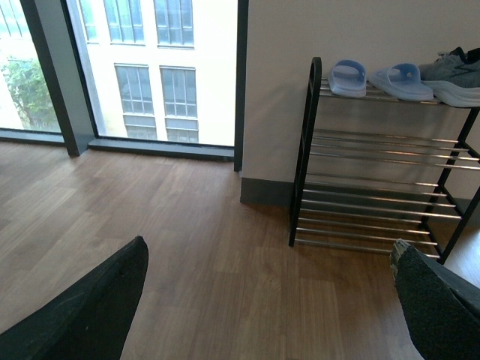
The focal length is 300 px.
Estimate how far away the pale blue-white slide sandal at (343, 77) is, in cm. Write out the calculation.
True span ≈ 9.1 cm
Edges: (328, 77), (365, 79)
Apparent span = √((365 − 328)² + (79 − 77)²) = 37 px
Depth = focal length × true span / apparent span = 300 × 9.1 / 37 = 73.8 cm
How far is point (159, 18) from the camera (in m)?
1.324
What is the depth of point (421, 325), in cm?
8.3
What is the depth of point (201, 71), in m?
1.417
